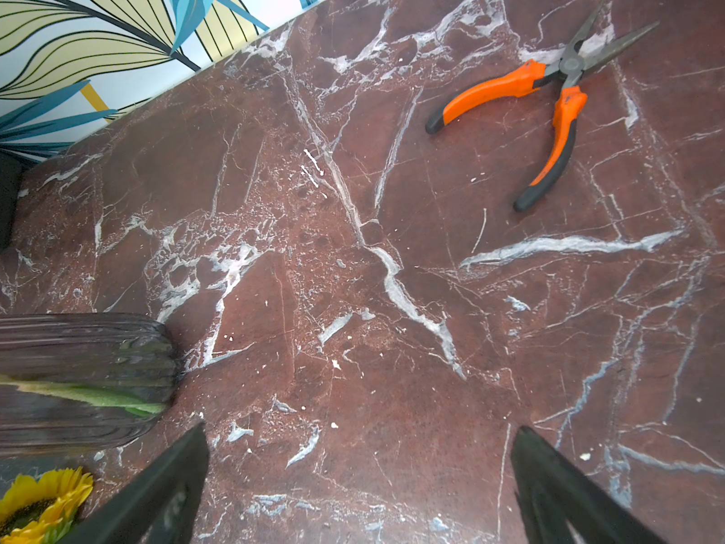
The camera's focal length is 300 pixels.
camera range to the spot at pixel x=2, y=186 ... 16.9 in
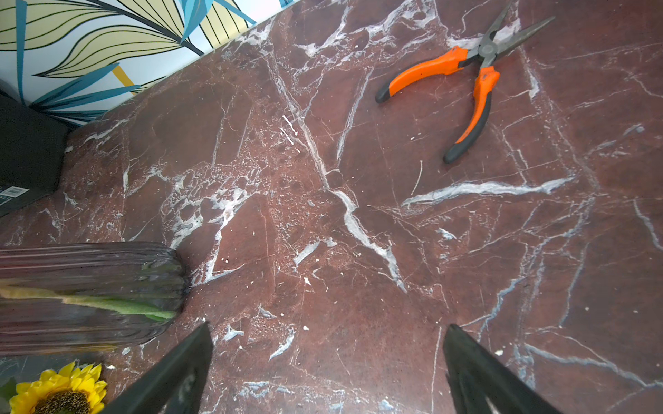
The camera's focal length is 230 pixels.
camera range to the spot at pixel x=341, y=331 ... 8.4 in
